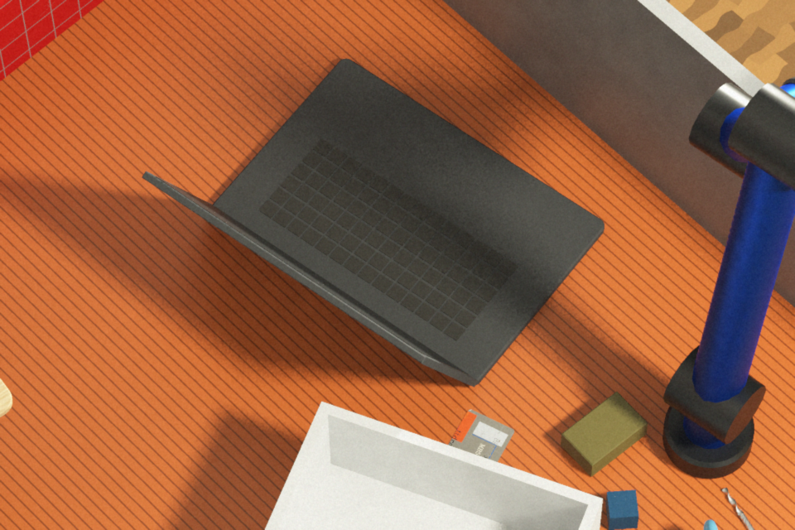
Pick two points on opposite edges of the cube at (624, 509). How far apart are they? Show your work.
Real size ≈ 3.2 cm
Opposite edges: (606, 511), (637, 508)
Apparent size = √((637 - 606)² + (511 - 508)²) = 31 px
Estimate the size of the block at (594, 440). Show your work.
Real size ≈ 8.1 cm
Opposite edges: (573, 458), (634, 410)
Apparent size = √((634 - 573)² + (458 - 410)²) = 78 px
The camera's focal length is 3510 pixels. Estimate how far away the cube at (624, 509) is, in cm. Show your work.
Depth = focal length · real size / apparent size = 3510 · 3.2 / 31 = 362.3 cm
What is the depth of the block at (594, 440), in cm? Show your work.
Depth = focal length · real size / apparent size = 3510 · 8.1 / 78 = 364.5 cm
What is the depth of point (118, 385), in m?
3.672
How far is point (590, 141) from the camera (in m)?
3.808
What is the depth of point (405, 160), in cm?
378.5
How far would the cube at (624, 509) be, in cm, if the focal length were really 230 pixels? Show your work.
Depth = focal length · real size / apparent size = 230 · 3.2 / 31 = 23.7 cm
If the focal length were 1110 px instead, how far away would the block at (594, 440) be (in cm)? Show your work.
Depth = focal length · real size / apparent size = 1110 · 8.1 / 78 = 115.3 cm
